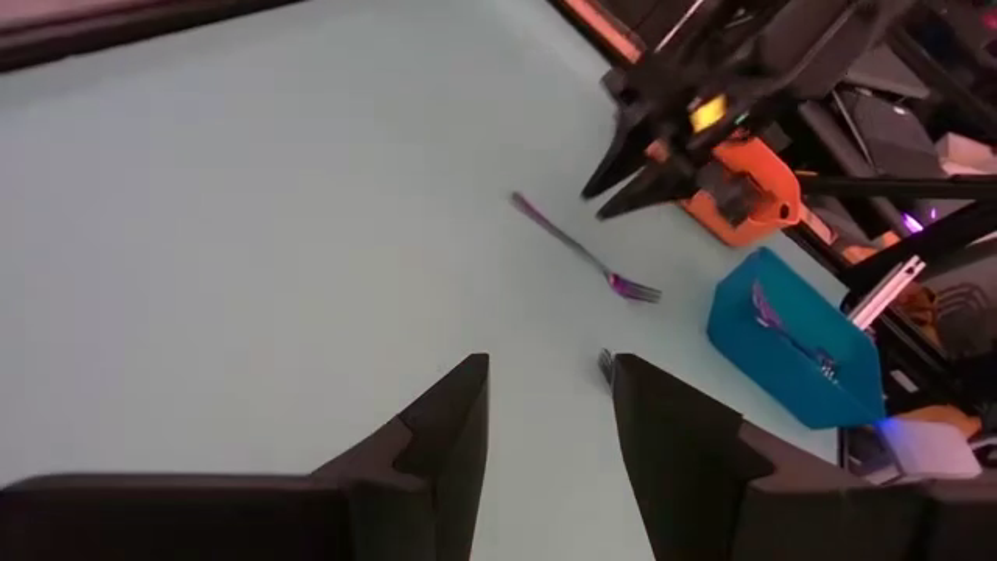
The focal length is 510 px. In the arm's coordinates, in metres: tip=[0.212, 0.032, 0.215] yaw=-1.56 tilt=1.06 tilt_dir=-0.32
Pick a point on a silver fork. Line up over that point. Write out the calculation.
Silver fork: at (639, 293)
Going straight down, the gripper lands at: (312, 535)
Offset right in the picture: about 0.273 m
Offset up in the picture: about 0.245 m
Picture right, in the arm's axes = (cos(yaw), sin(yaw)) = (cos(-1.56), sin(-1.56)) = (0.011, -1.000)
Picture up, in the arm's axes = (-sin(yaw), cos(yaw)) = (1.000, 0.011)
Move = offset right * picture right + offset up * picture up = 0.273 * (0.011, -1.000) + 0.245 * (1.000, 0.011) = (0.248, -0.270) m
Goal = tip + move = (0.212, 0.032) + (0.248, -0.270) = (0.460, -0.238) m
Distance to move = sqrt(0.248^2 + (-0.270)^2) = 0.367 m
Lined up before moving (within 0.02 m)? 0.367 >= 0.02, so no
